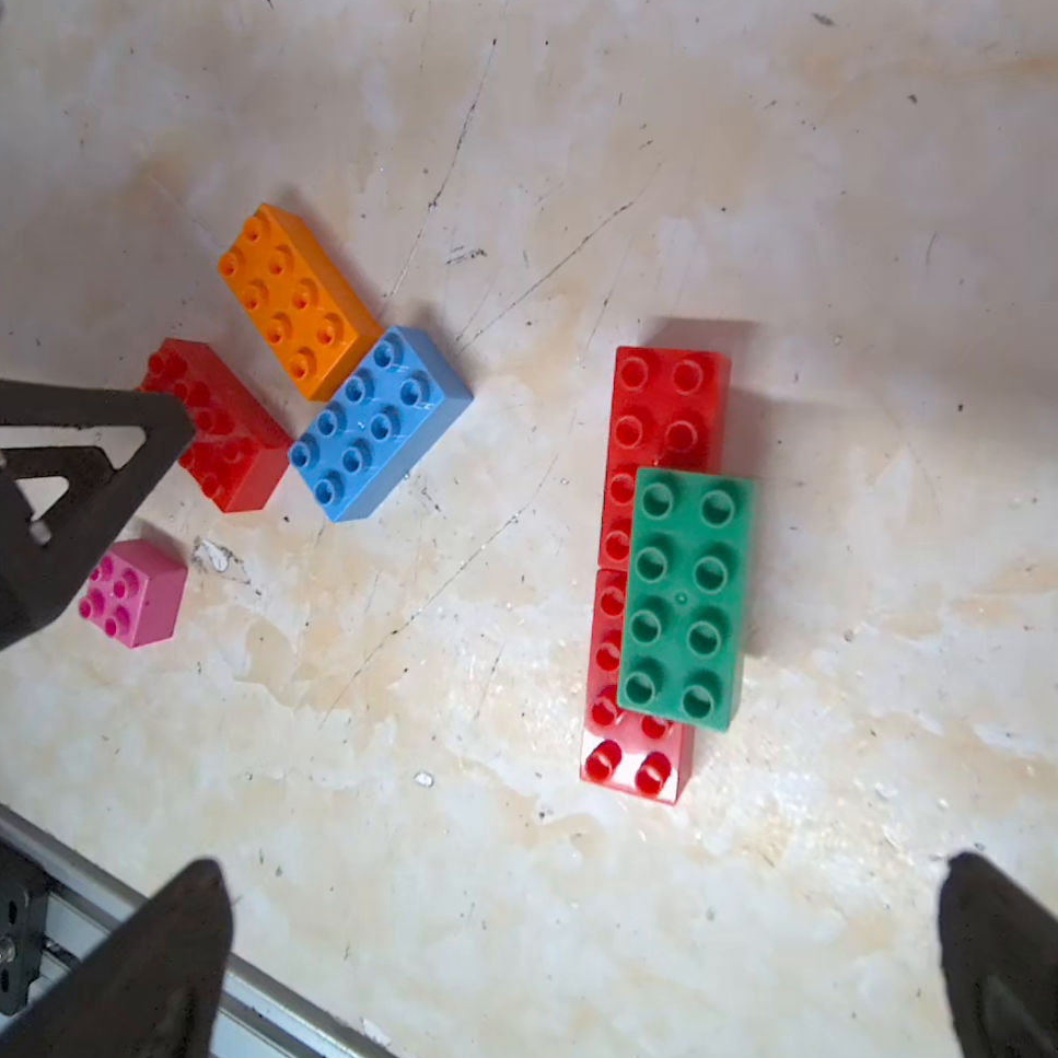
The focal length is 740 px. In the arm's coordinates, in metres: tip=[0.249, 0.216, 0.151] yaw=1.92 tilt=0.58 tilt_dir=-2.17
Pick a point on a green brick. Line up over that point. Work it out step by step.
Green brick: at (687, 595)
Spot straight below the gripper: (725, 695)
Gap right in the image ≈ -0.010 m
Gap up in the image ≈ 0.024 m
Image right, in the arm's axes = (cos(yaw), sin(yaw)) = (cos(1.92), sin(1.92)) = (-0.342, 0.940)
Image up, in the arm's axes = (-sin(yaw), cos(yaw)) = (-0.940, -0.342)
Move = gap right × image right + gap up × image up = -0.010 × (-0.342, 0.940) + 0.024 × (-0.940, -0.342) = (-0.019, -0.018) m
Target = tip + move = (0.249, 0.216) + (-0.019, -0.018) = (0.230, 0.198) m
Length of the move = √((-0.019)² + (-0.018)²) = 0.026 m
Lined up to begin with (within 0.02 m)? 0.026 ≥ 0.02, so no
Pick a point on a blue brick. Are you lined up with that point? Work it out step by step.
Blue brick: at (381, 419)
Spot straight below the gripper: (725, 695)
Gap right in the image ≈ -0.121 m
Gap up in the image ≈ 0.074 m
Image right, in the arm's axes = (cos(yaw), sin(yaw)) = (cos(1.92), sin(1.92)) = (-0.342, 0.940)
Image up, in the arm's axes = (-sin(yaw), cos(yaw)) = (-0.940, -0.342)
Move = gap right × image right + gap up × image up = -0.121 × (-0.342, 0.940) + 0.074 × (-0.940, -0.342) = (-0.028, -0.139) m
Target = tip + move = (0.249, 0.216) + (-0.028, -0.139) = (0.221, 0.077) m
Length of the move = √((-0.028)² + (-0.139)²) = 0.142 m
Lined up (within 0.02 m)? 0.142 ≥ 0.02, so no
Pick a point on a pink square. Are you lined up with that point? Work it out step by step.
Pink square: at (130, 592)
Spot straight below the gripper: (725, 695)
Gap right in the image ≈ -0.246 m
Gap up in the image ≈ 0.011 m
Image right, in the arm's axes = (cos(yaw), sin(yaw)) = (cos(1.92), sin(1.92)) = (-0.342, 0.940)
Image up, in the arm's axes = (-sin(yaw), cos(yaw)) = (-0.940, -0.342)
Move = gap right × image right + gap up × image up = -0.246 × (-0.342, 0.940) + 0.011 × (-0.940, -0.342) = (0.074, -0.235) m
Target = tip + move = (0.249, 0.216) + (0.074, -0.235) = (0.323, -0.019) m
Length of the move = √(0.074² + (-0.235)²) = 0.246 m
Lined up (within 0.02 m)? 0.246 ≥ 0.02, so no
